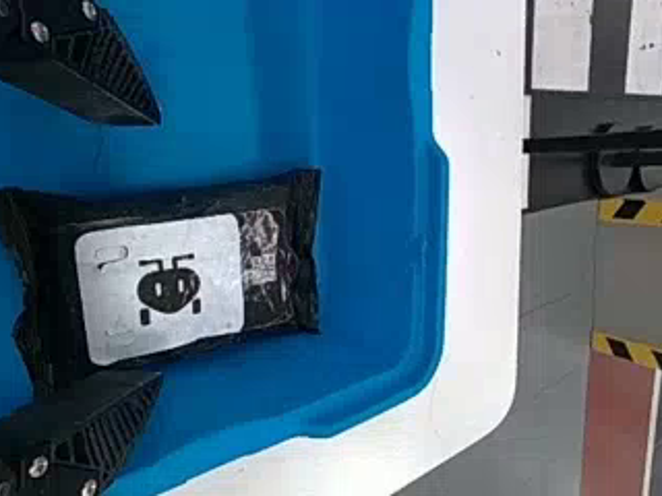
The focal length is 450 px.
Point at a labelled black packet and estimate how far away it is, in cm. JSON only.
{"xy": [166, 273], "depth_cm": 18.0}
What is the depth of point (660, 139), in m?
1.105
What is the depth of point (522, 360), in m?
1.776
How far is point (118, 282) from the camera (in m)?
0.170
